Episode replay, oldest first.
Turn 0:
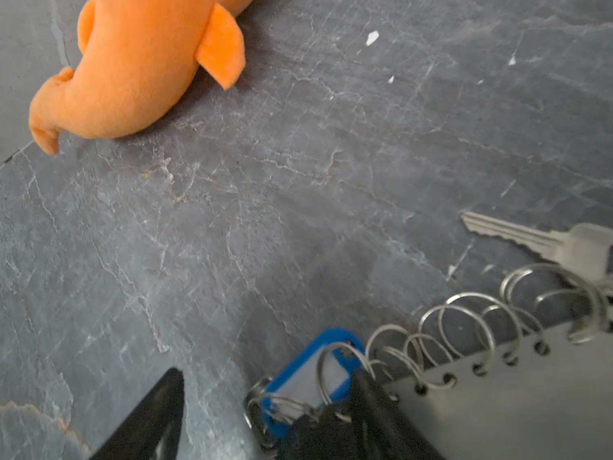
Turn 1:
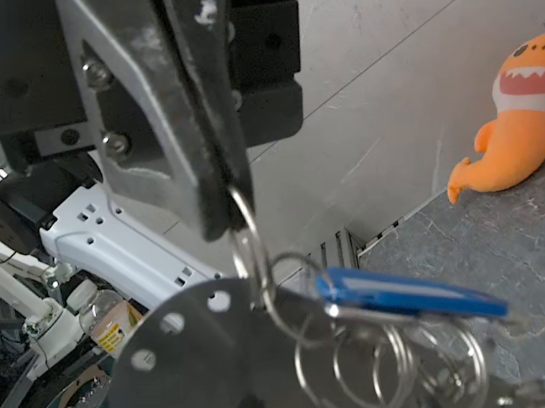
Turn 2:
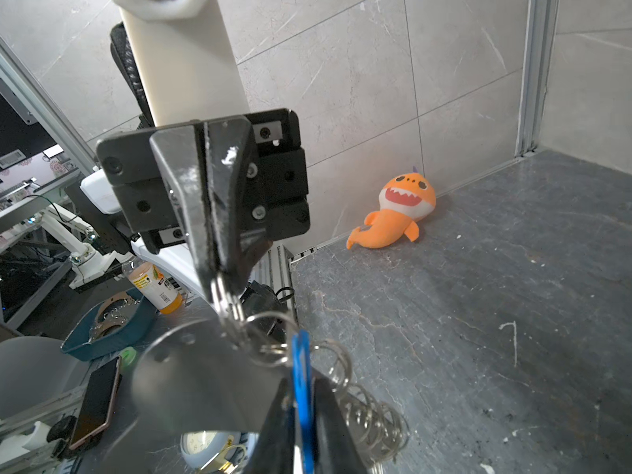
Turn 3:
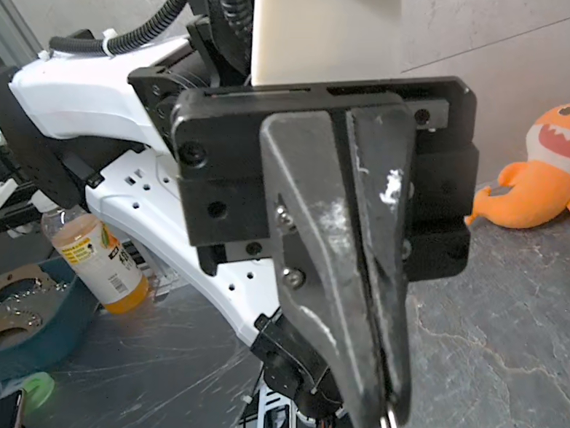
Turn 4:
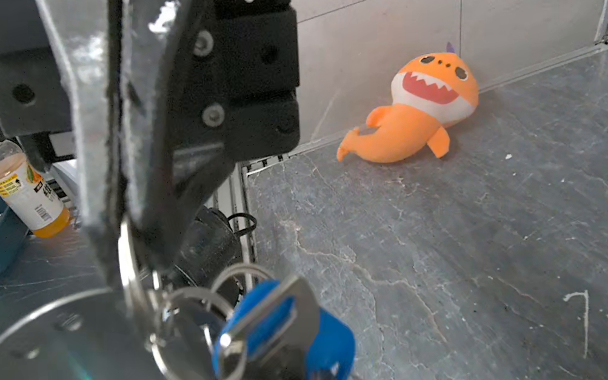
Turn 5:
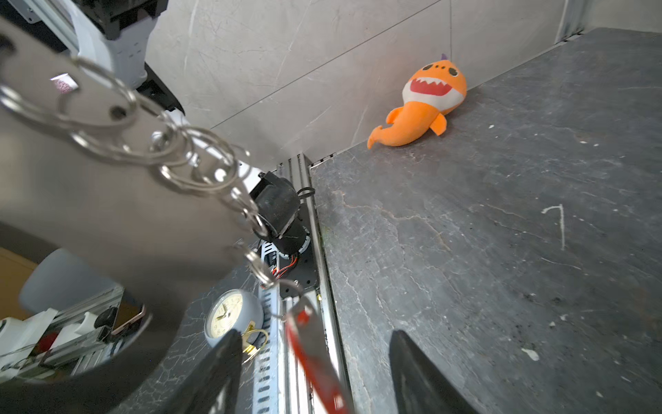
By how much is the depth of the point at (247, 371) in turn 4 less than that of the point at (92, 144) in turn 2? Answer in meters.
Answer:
0.466 m
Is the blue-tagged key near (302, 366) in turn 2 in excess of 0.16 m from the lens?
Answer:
nope
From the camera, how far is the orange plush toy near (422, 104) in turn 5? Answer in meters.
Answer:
0.485 m
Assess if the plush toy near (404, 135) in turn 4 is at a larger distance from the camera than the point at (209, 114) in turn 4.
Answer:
yep
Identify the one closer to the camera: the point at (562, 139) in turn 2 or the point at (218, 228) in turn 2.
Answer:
the point at (218, 228) in turn 2
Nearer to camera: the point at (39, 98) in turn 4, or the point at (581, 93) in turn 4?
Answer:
the point at (39, 98) in turn 4
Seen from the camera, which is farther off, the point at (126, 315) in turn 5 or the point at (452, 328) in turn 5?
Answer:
the point at (126, 315) in turn 5
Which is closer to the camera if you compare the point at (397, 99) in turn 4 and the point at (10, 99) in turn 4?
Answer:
the point at (10, 99) in turn 4
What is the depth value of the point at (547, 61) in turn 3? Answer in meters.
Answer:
0.647 m
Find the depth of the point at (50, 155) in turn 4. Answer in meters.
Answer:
0.143 m
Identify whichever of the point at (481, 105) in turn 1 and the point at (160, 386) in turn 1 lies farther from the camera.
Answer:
the point at (481, 105) in turn 1
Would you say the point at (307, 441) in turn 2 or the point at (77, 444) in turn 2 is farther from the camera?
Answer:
the point at (77, 444) in turn 2
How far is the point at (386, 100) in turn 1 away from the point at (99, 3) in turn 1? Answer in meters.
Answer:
0.612 m
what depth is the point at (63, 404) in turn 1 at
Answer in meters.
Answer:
0.931 m
